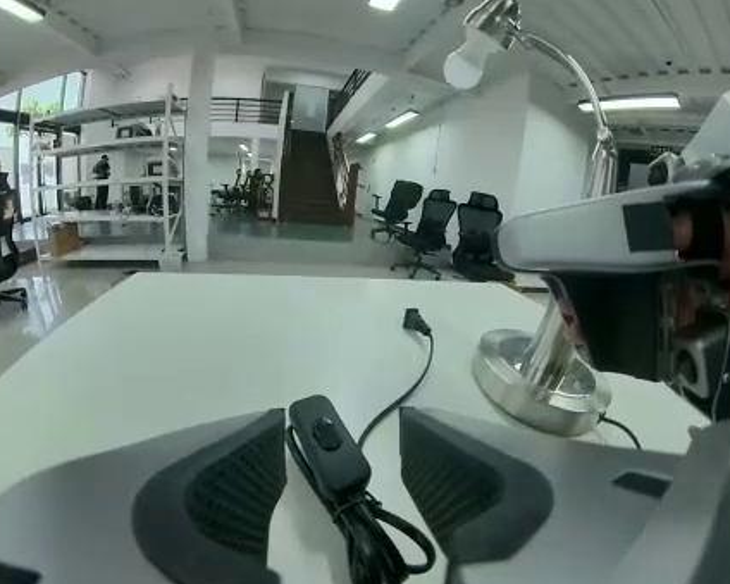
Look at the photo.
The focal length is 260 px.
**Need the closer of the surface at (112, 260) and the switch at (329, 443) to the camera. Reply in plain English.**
The switch at (329, 443) is closer to the camera.

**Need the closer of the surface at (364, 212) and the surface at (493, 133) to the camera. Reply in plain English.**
The surface at (493, 133) is closer to the camera.

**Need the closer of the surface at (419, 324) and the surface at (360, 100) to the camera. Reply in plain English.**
The surface at (419, 324) is closer to the camera.

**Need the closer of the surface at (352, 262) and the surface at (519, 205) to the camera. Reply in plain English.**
The surface at (519, 205) is closer to the camera.

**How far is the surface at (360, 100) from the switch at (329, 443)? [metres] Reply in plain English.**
About 5.17m apart.

